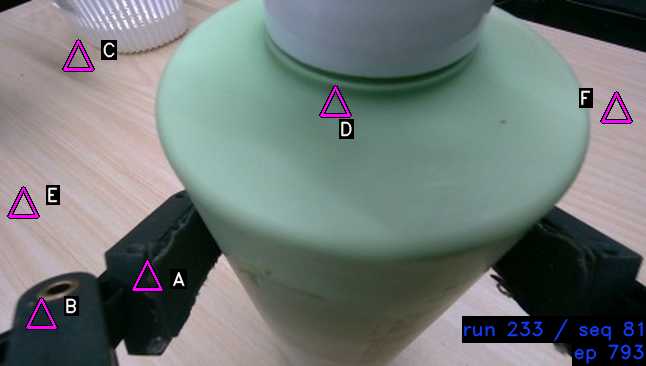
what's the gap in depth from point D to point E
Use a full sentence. The camera's distance to point E is greater than its distance to point D by 212 millimetres.
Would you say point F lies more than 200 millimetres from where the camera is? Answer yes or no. yes
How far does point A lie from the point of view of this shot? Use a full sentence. From the lens, point A is about 63 millimetres away.
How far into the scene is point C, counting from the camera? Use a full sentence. The estimated depth of point C from the camera is 386 millimetres.
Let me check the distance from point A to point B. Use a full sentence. A straight line from point A to point B would be 16 millimetres long.
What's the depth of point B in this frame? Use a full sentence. As far as I can tell, point B is 55 millimetres from the camera.
